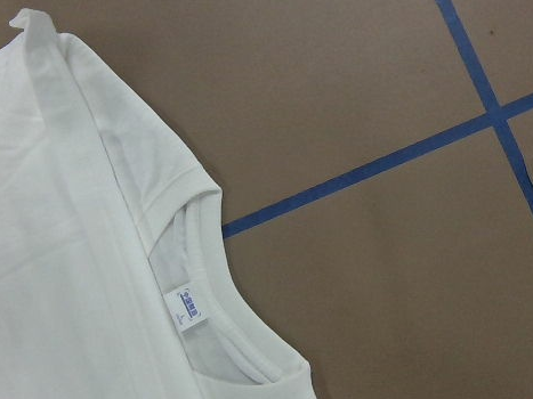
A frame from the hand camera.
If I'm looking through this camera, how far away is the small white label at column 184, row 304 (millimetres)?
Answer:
~390 millimetres
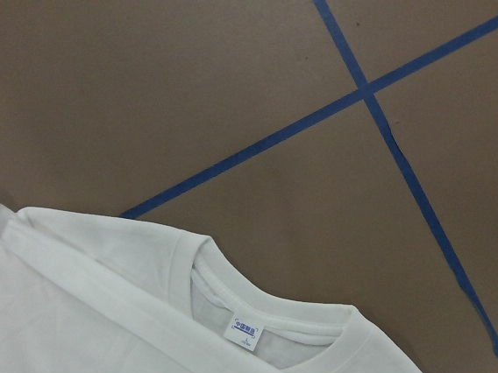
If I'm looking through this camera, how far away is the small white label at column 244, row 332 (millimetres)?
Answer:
~365 millimetres
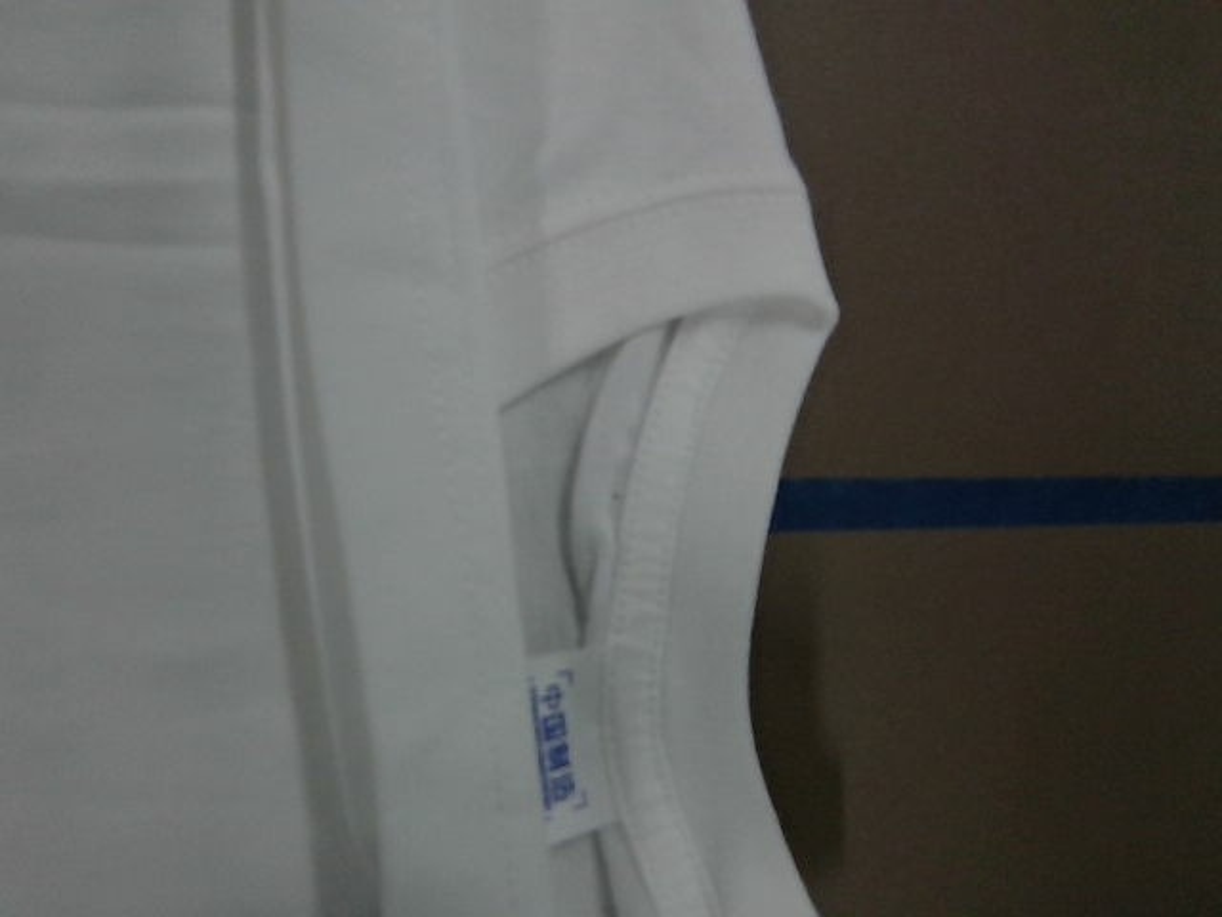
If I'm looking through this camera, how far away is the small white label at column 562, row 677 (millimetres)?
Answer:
~143 millimetres
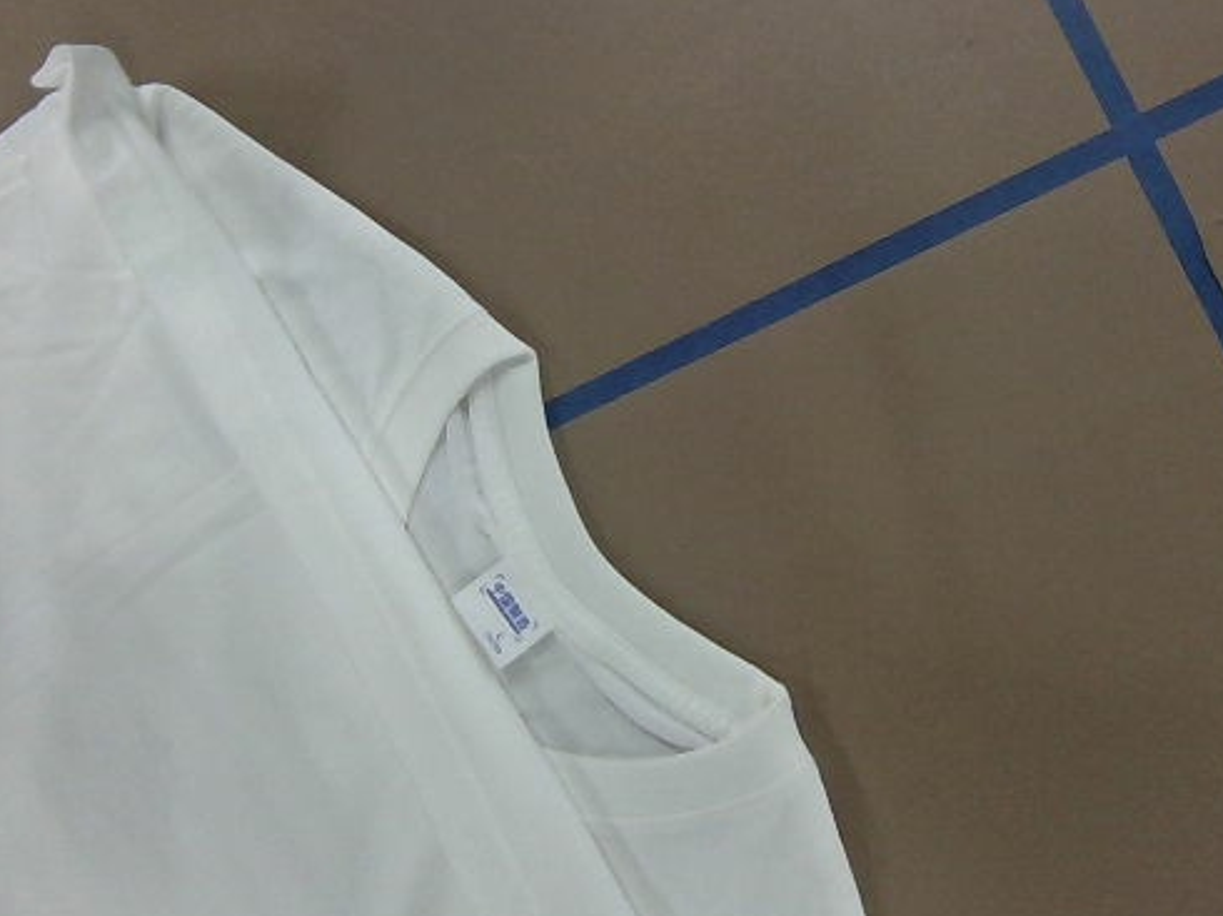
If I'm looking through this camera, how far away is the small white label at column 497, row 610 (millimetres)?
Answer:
~397 millimetres
